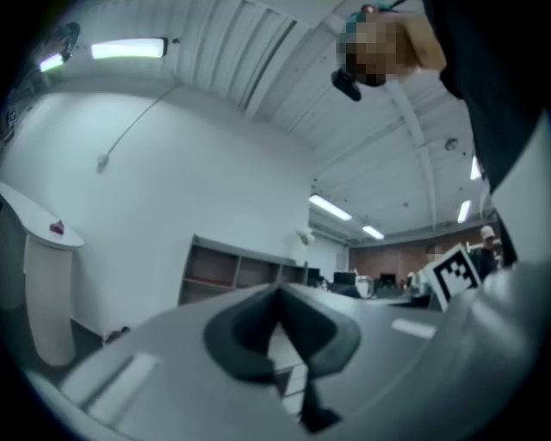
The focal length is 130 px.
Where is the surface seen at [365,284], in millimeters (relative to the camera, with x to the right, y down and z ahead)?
(1832, 1330, 2214)

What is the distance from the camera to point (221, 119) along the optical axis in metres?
1.059

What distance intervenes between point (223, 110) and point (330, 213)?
3.607m

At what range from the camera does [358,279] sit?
2.488 metres

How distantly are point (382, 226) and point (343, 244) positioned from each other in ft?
7.949

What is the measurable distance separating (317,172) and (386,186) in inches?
57.19

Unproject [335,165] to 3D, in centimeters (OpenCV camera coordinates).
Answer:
(93.3, -87.1, 187.6)

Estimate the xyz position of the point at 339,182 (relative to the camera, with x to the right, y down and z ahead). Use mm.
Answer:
(1197, -728, 2276)

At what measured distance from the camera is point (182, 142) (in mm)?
825

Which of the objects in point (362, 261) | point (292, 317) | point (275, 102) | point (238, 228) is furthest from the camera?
point (362, 261)

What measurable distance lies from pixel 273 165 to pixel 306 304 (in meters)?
1.329

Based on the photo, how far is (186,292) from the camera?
64.8cm

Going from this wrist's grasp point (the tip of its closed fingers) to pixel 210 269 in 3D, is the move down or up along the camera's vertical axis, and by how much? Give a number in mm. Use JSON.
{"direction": "down", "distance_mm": 270}

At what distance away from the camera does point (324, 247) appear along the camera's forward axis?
213.58 inches

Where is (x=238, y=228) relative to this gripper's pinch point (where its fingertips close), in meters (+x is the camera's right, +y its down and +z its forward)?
(-0.289, 0.009, 0.831)

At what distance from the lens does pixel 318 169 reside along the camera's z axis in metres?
2.078

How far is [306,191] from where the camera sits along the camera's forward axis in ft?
4.690

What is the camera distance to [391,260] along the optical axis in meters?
4.282

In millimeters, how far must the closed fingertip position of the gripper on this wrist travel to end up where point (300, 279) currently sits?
1022

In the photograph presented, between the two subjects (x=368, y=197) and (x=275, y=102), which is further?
(x=368, y=197)

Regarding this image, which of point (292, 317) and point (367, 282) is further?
point (367, 282)

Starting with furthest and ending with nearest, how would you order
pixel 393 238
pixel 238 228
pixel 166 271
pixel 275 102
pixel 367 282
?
pixel 393 238 > pixel 367 282 > pixel 275 102 > pixel 238 228 > pixel 166 271

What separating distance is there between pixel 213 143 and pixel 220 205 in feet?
1.912

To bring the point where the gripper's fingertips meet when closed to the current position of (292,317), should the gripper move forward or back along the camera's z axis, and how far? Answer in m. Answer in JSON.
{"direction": "back", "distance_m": 0.023}

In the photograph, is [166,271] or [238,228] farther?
[238,228]

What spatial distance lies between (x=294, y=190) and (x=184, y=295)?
1.281 metres

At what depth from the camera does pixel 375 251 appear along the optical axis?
500.5 centimetres
